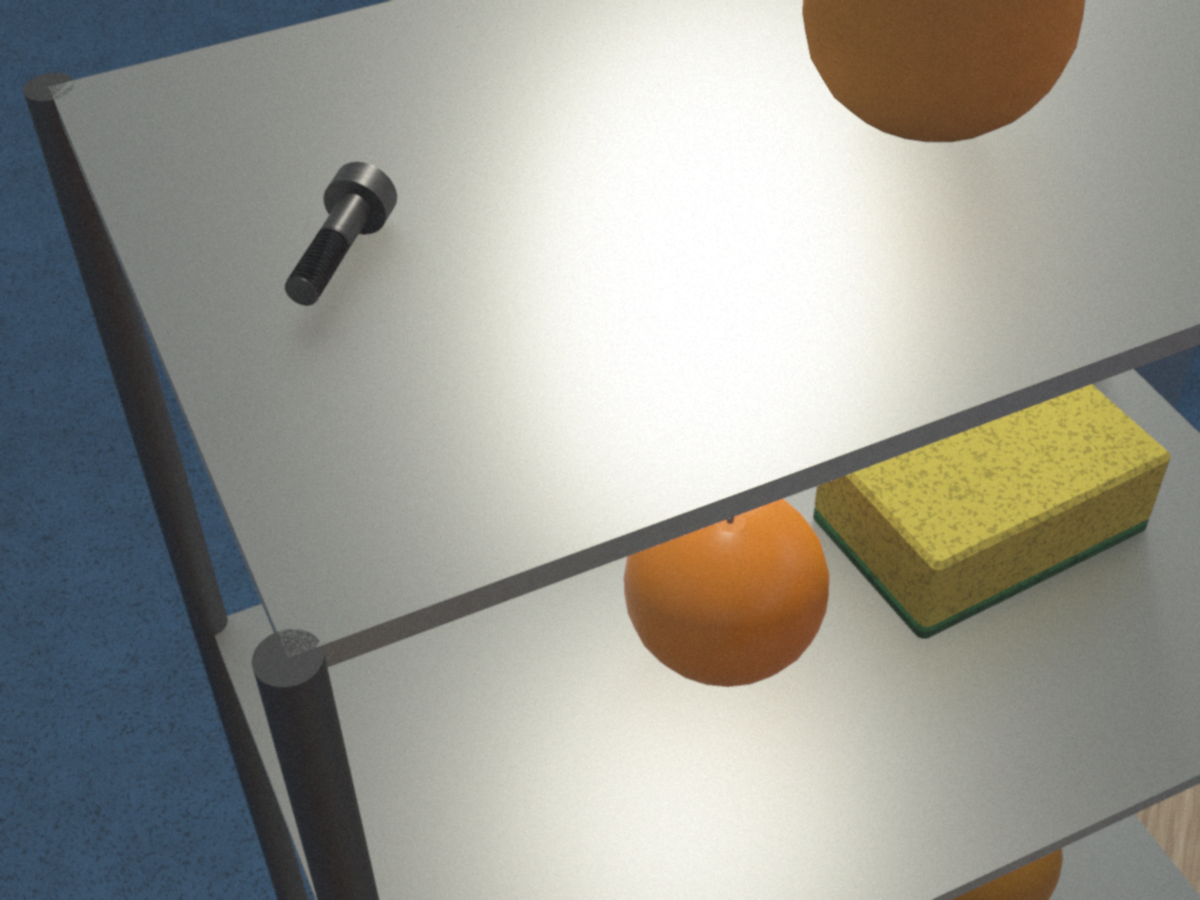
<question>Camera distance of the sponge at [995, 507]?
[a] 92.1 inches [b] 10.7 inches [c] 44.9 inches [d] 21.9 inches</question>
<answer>d</answer>
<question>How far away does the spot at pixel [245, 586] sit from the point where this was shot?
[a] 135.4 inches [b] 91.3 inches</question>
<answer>b</answer>
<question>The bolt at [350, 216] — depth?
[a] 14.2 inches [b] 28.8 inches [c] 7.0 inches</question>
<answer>a</answer>
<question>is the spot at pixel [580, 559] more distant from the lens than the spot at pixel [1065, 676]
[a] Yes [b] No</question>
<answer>b</answer>
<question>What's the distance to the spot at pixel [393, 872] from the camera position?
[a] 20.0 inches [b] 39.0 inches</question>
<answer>a</answer>
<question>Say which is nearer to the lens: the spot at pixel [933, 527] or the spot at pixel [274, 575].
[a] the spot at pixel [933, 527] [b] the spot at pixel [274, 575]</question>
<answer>b</answer>
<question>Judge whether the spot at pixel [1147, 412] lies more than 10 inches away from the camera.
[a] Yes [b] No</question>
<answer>a</answer>
